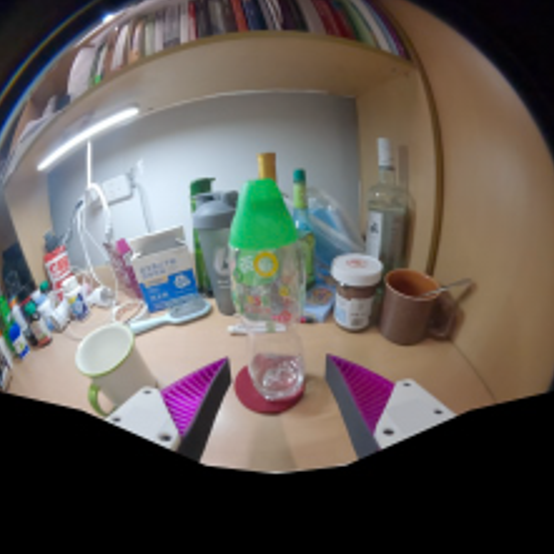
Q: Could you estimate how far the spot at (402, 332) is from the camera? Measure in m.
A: 0.287 m
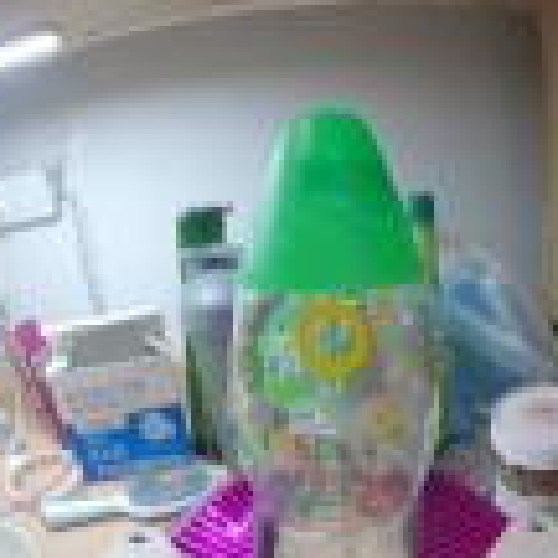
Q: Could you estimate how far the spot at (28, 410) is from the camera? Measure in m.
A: 0.502 m
